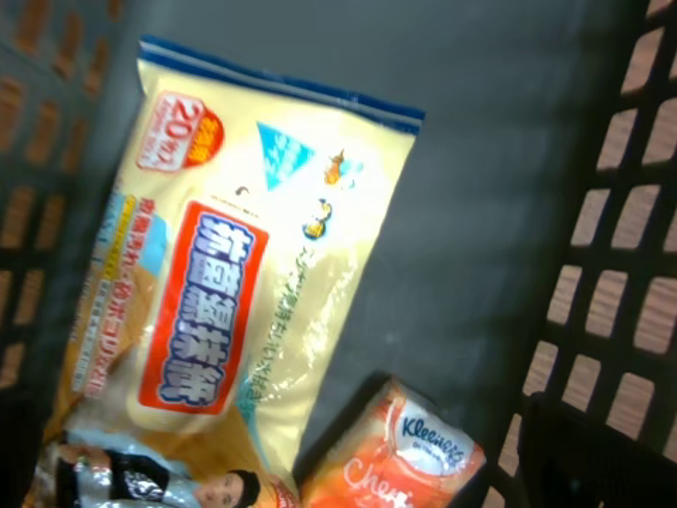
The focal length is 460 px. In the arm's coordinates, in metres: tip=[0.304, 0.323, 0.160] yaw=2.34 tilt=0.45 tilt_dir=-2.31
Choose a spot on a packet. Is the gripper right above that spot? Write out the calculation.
Packet: at (265, 155)
Spot straight below the gripper: (276, 326)
Offset right in the picture ≈ -0.006 m
Offset up in the picture ≈ 0.078 m
Picture right, in the arm's axes = (cos(yaw), sin(yaw)) = (cos(2.34), sin(2.34)) = (-0.696, 0.718)
Picture up, in the arm's axes = (-sin(yaw), cos(yaw)) = (-0.718, -0.696)
Move = offset right · picture right + offset up · picture up = -0.006 · (-0.696, 0.718) + 0.078 · (-0.718, -0.696) = (-0.052, -0.059) m
New position = tip + move = (0.304, 0.323) + (-0.052, -0.059) = (0.252, 0.264) m
Length of the move = √((-0.052)² + (-0.059)²) = 0.079 m
Lined up (within 0.02 m)? 0.079 ≥ 0.02, so no
